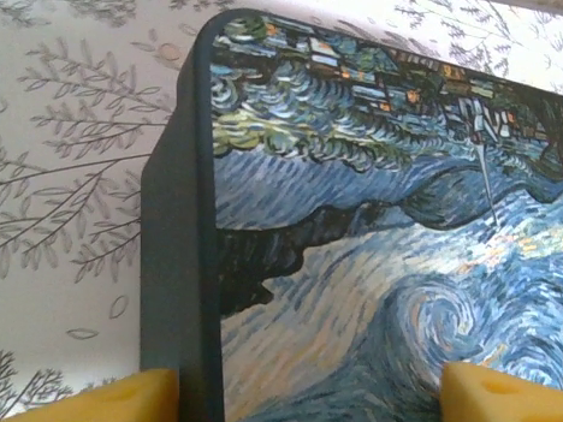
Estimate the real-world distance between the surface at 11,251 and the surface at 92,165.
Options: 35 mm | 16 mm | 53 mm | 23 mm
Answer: 35 mm
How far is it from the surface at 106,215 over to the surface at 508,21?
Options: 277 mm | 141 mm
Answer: 277 mm
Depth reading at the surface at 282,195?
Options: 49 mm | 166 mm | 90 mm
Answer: 90 mm
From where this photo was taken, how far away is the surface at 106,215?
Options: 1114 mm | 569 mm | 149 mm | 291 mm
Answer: 149 mm
